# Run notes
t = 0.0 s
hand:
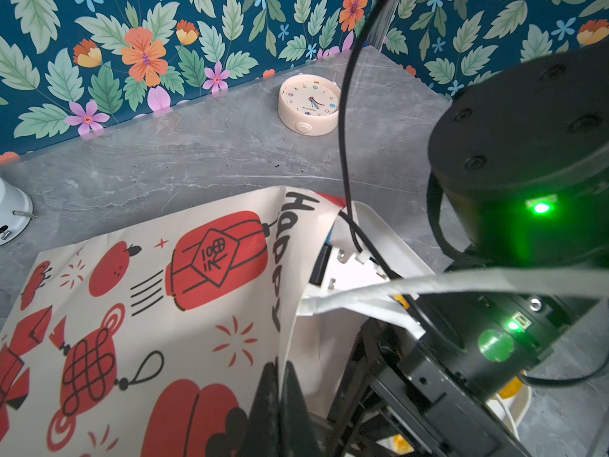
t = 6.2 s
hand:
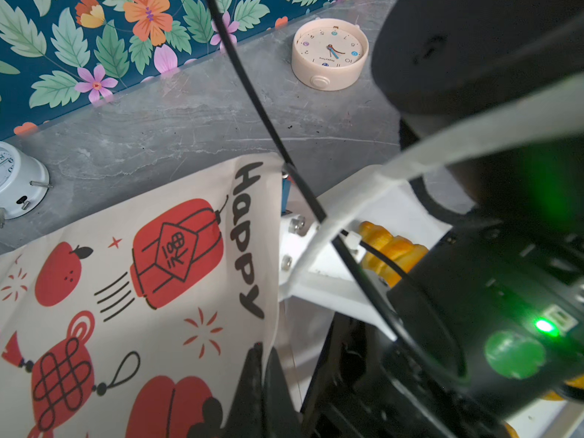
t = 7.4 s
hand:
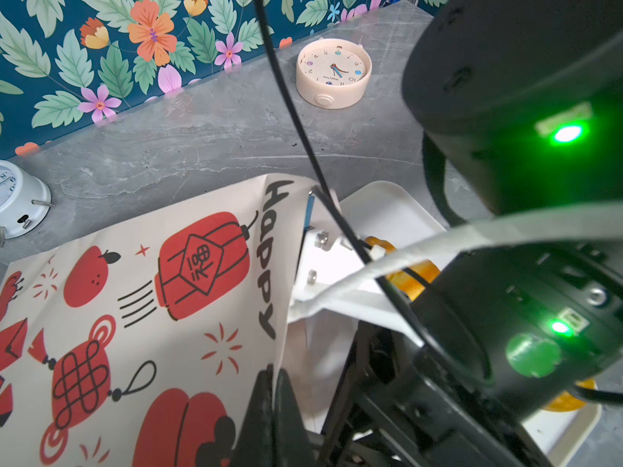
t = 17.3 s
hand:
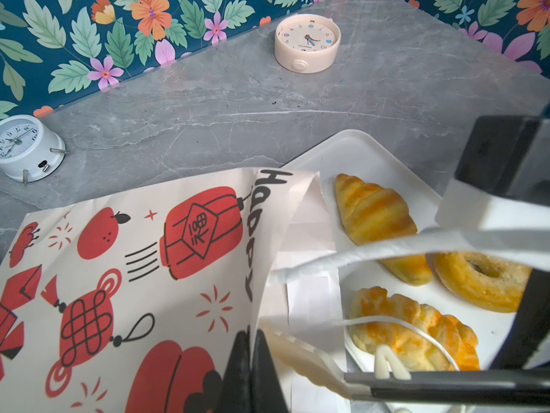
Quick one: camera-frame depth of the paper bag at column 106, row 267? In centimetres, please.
18.3cm
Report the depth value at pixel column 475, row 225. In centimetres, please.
9.1cm
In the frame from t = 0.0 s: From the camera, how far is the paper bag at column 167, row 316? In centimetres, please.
14.4cm
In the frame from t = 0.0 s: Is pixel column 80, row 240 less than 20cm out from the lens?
No
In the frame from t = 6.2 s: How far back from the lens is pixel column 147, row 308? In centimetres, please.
16.0cm
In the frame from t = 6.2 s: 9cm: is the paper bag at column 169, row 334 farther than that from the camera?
Yes
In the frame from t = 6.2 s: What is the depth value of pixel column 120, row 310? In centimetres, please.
16.5cm
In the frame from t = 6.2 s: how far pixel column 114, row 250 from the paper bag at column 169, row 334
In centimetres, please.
9.0cm
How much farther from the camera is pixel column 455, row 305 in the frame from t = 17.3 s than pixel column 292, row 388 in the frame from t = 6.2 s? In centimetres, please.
4.8cm
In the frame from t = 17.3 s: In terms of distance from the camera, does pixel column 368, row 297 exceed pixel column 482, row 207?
Yes
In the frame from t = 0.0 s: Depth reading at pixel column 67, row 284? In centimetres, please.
20.8cm
